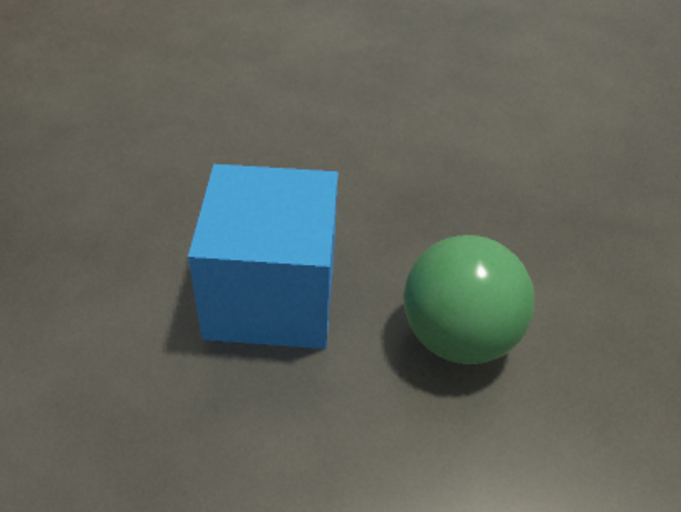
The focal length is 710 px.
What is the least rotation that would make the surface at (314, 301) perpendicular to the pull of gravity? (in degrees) 90°.
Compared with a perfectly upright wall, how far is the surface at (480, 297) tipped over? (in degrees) 52°.
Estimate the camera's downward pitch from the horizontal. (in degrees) 48°.
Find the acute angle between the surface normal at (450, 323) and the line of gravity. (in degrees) 65°.
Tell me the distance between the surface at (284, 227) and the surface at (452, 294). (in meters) 0.06 metres.
